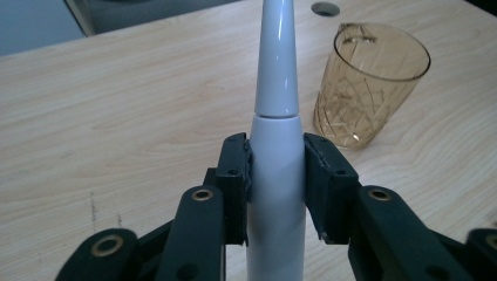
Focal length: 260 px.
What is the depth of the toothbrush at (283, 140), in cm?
9.8
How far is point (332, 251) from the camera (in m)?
0.212
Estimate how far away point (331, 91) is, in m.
0.230
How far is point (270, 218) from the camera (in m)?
0.094
